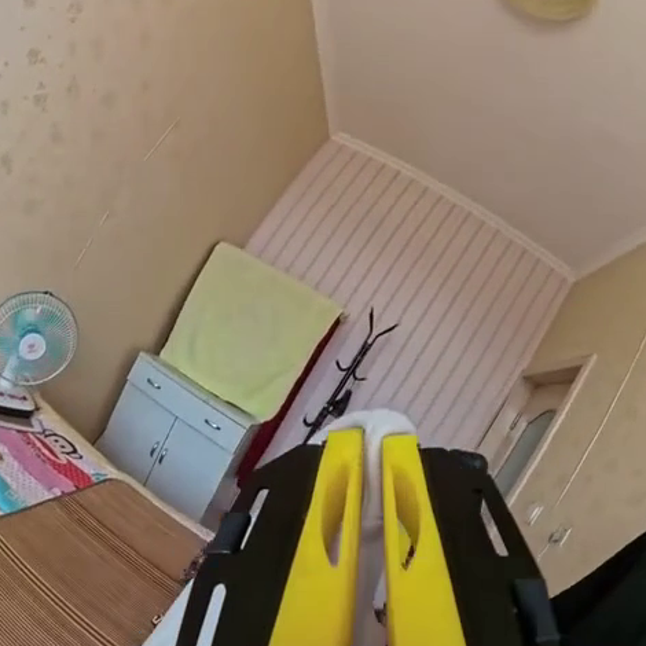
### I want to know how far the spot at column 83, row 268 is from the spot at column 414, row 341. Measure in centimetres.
225 centimetres

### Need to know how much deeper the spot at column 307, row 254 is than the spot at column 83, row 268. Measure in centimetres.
142 centimetres

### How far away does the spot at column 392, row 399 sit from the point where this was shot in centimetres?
279 centimetres

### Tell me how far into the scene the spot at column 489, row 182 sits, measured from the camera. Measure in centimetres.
286 centimetres

